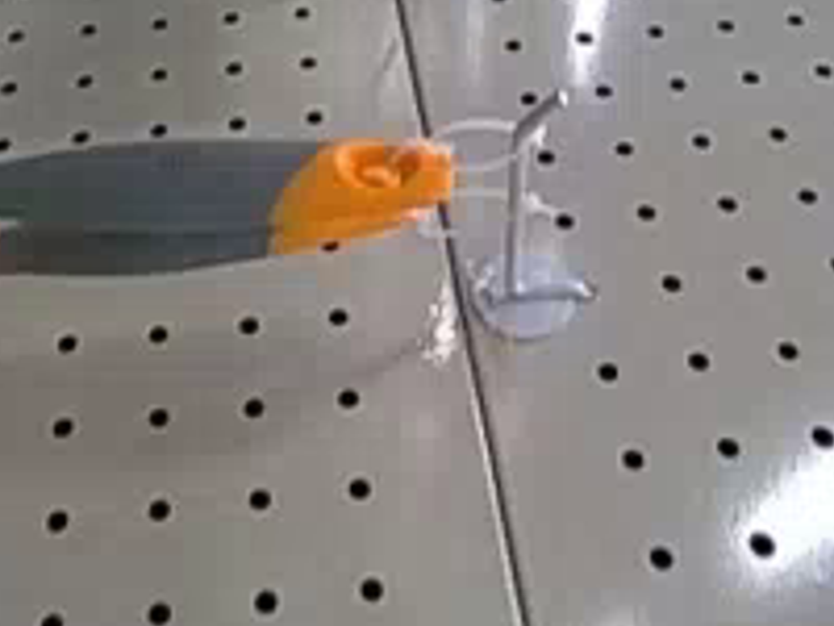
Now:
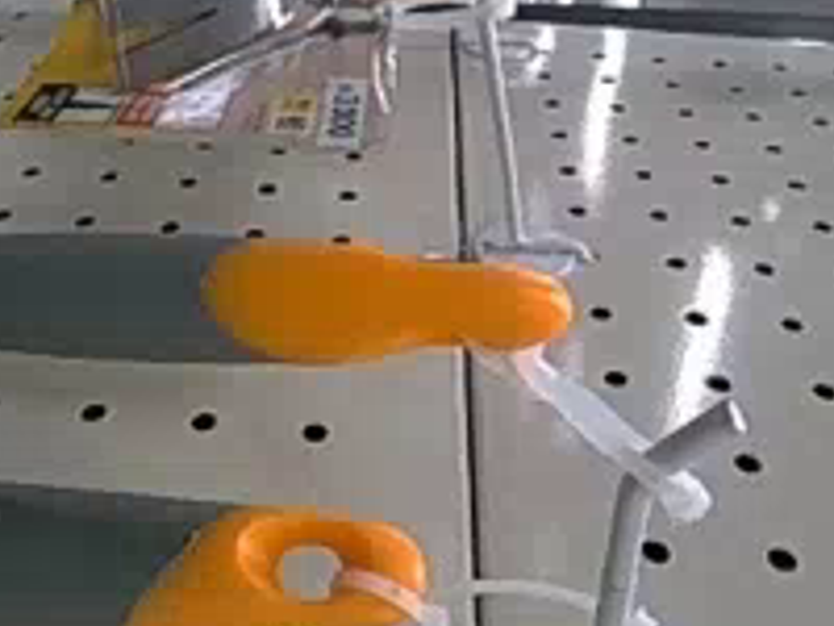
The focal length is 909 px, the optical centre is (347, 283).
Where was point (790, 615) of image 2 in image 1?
[628, 181]
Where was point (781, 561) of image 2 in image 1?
[624, 149]
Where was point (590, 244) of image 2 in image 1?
out of view
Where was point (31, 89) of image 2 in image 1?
out of view
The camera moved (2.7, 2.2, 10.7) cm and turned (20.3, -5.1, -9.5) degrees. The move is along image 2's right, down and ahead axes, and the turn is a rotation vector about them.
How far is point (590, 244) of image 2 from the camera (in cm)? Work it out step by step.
Same point in image 1: out of view, so can't triangulate
Estimated depth ≈ 30.8 cm
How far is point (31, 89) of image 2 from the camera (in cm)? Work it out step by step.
Same point in image 1: out of view, so can't triangulate
Estimated depth ≈ 22.1 cm
